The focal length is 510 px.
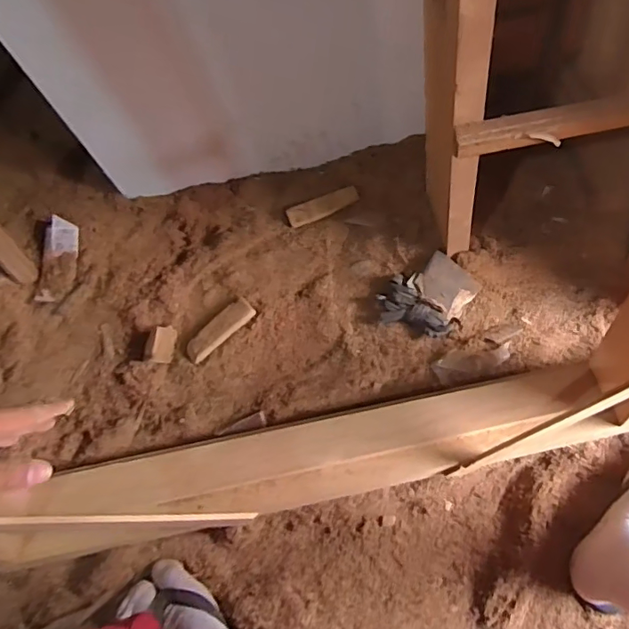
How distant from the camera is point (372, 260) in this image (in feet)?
2.769

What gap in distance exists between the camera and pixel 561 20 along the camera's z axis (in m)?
0.754

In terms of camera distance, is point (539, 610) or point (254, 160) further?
point (254, 160)

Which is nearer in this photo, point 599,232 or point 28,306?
point 599,232

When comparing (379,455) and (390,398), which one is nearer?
(379,455)

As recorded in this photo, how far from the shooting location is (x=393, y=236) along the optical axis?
0.841 meters

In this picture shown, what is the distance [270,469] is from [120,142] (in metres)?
0.551

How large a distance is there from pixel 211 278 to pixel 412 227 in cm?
34.1

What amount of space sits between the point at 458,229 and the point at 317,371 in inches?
12.14

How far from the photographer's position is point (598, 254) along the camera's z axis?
833mm

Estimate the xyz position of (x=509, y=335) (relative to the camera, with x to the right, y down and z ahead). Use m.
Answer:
(0.311, 0.032, 0.783)

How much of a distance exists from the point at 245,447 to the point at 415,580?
29.0 centimetres

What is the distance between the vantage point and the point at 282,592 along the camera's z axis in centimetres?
74.4

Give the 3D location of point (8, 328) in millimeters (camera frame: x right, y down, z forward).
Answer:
(-464, 10, 909)

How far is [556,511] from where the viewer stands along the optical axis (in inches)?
28.49

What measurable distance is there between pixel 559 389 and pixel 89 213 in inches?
32.09

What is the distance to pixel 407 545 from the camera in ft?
2.440

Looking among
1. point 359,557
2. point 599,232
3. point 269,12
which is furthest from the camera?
point 599,232

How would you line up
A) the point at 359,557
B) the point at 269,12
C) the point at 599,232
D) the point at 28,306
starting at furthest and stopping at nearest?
1. the point at 28,306
2. the point at 599,232
3. the point at 359,557
4. the point at 269,12

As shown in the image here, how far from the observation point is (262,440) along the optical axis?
0.780 m

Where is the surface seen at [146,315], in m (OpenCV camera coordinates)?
(-0.254, -0.008, 0.875)

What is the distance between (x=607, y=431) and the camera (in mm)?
697

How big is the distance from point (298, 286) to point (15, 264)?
46.1 centimetres
